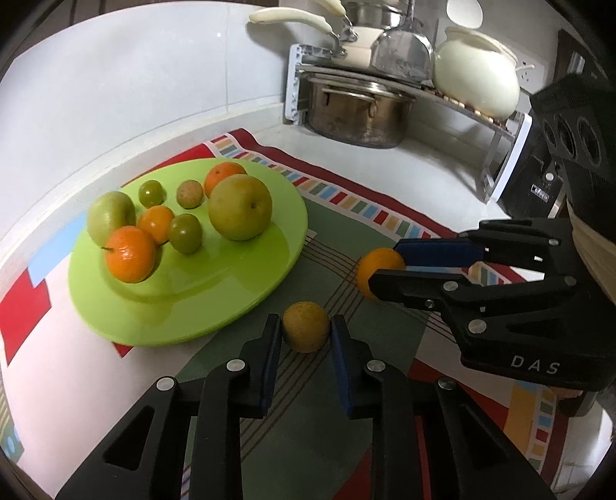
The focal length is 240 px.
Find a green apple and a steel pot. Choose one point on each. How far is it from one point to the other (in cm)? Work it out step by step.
Green apple: at (240, 200), depth ≈ 15.2 cm
Steel pot: at (347, 110), depth ≈ 31.4 cm
Gap across the image ≈ 22.5 cm
Depth gap = 31.4 − 15.2 = 16.2 cm
Total distance = √(gap across the image² + depth gap²) = √(22.5² + 16.2²) = 27.7 cm
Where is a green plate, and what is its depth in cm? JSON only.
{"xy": [195, 294], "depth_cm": 13.8}
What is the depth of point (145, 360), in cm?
11.4
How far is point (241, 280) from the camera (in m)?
0.144
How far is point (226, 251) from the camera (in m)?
0.171
